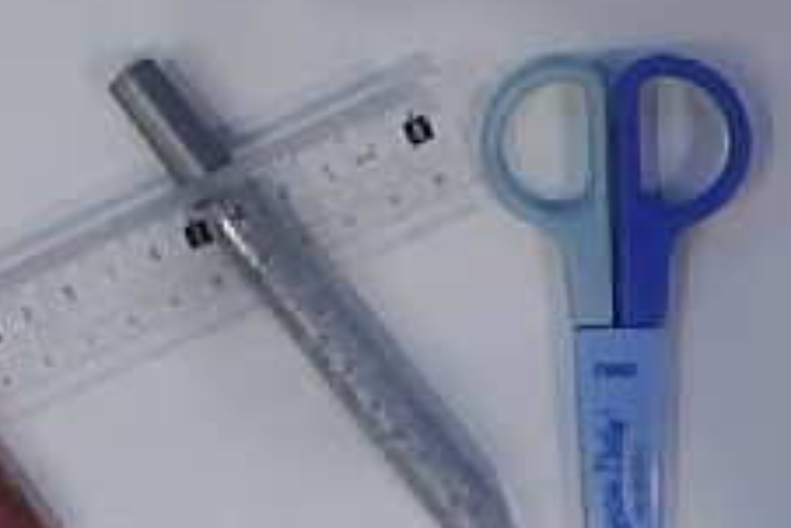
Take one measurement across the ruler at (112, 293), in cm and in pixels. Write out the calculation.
Real size ≈ 3.2 cm
Edges: (78, 222), (143, 358)
Size in the image = sqrt((143 - 78)^2 + (358 - 222)^2) = 151 px
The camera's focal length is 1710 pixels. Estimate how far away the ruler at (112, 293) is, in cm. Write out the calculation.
Distance from the camera = focal length * real size / size in the image = 1710 * 3.2 / 151 = 36.2 cm
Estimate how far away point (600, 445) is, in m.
0.349
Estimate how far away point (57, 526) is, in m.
0.375
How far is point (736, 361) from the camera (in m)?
0.352
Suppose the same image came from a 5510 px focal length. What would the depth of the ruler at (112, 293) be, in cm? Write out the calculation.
Distance from the camera = focal length * real size / size in the image = 5510 * 3.2 / 151 = 116.8 cm
